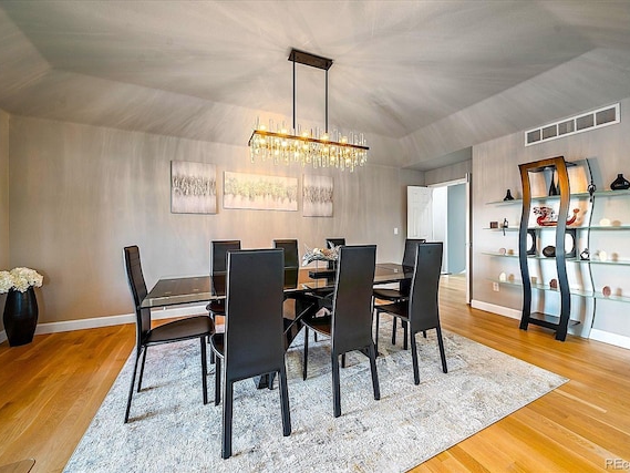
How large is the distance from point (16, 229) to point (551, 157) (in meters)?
6.22

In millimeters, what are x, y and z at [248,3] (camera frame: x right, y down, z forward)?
(-457, -1608, 2026)

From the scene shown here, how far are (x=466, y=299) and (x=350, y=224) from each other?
2328mm

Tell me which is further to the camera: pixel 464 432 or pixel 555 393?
pixel 555 393

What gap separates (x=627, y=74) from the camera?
2.55 m

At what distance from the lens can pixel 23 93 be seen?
9.94 feet

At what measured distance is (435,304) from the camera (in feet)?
8.03

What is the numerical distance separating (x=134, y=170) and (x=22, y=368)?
239 cm

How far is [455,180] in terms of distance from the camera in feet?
17.3

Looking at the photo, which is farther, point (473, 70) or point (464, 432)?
point (473, 70)

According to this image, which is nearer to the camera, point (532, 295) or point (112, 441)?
point (112, 441)

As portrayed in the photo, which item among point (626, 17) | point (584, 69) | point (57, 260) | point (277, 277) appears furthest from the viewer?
point (57, 260)

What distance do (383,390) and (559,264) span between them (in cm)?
250

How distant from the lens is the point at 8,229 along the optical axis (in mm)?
3358

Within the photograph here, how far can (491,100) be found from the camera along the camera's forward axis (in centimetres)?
343

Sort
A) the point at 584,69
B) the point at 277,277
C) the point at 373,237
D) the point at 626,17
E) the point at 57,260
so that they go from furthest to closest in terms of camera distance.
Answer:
the point at 373,237 > the point at 57,260 > the point at 584,69 > the point at 626,17 > the point at 277,277

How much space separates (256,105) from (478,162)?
327 centimetres

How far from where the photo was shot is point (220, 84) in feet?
10.5

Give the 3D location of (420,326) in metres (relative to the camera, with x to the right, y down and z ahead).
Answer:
(0.86, 0.73, 2.35)

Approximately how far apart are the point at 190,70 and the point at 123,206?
1.99 meters

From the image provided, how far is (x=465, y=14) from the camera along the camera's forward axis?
208 centimetres

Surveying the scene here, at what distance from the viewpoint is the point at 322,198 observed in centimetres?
494

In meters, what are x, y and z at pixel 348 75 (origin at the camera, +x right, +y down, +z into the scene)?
(0.35, -1.66, 3.01)
